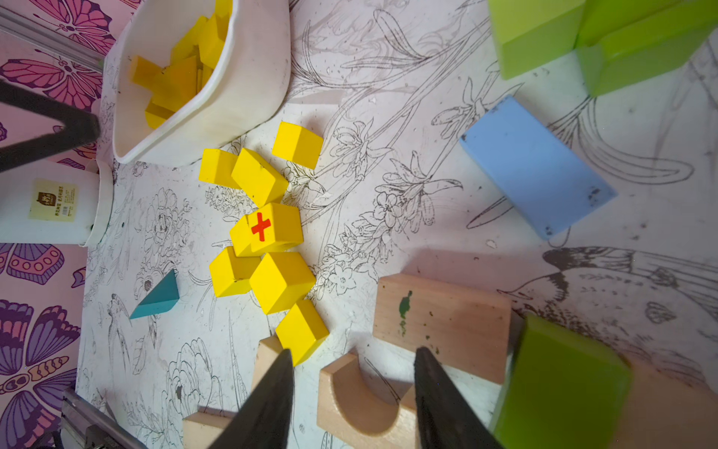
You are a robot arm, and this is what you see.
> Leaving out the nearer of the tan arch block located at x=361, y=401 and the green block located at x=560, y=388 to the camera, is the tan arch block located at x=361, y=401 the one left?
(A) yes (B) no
(A) yes
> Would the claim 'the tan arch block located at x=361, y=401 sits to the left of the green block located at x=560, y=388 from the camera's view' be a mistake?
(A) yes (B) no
(B) no
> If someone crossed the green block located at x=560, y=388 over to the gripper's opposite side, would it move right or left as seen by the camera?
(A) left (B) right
(A) left
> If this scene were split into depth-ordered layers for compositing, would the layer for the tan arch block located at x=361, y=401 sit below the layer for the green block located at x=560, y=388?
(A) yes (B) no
(A) yes
